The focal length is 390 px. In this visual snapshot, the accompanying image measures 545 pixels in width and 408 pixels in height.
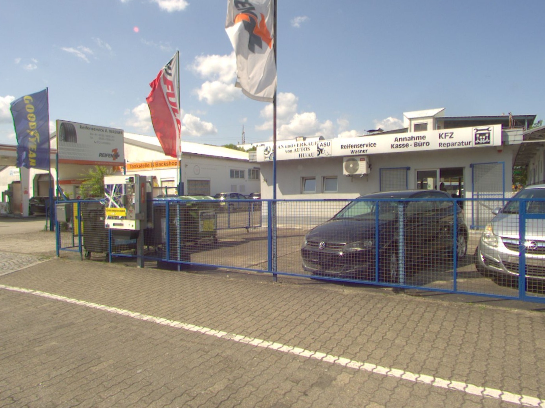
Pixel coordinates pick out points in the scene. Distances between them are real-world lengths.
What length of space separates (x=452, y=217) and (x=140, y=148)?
30650mm

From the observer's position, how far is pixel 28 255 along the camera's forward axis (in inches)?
372

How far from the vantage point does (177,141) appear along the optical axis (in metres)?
12.2

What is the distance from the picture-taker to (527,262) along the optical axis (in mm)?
4407

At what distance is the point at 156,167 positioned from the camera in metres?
31.1

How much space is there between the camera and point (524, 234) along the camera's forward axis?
5.19m

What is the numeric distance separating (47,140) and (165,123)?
323 inches

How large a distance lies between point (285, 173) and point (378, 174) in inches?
158

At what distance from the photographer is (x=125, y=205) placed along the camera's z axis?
7468 millimetres

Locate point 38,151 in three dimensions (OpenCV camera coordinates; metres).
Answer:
(-10.24, -2.23, 16.70)

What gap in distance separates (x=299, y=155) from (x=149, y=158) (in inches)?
775

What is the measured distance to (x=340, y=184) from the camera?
15.4 meters

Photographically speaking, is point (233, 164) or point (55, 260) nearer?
point (55, 260)

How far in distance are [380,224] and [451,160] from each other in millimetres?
9500

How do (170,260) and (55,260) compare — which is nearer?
(170,260)

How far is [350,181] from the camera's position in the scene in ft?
49.9

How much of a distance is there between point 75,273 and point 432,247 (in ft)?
19.9

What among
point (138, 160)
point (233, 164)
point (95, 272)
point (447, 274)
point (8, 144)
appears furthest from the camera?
point (233, 164)

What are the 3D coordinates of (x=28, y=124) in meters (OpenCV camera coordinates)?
(-10.64, -3.32, 16.64)

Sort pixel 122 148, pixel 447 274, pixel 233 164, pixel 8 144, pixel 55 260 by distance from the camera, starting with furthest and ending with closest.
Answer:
pixel 233 164
pixel 8 144
pixel 122 148
pixel 55 260
pixel 447 274

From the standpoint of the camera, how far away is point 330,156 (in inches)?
584

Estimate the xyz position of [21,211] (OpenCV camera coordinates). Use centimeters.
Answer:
(-1867, 54, 2849)

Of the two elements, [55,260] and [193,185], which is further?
[193,185]
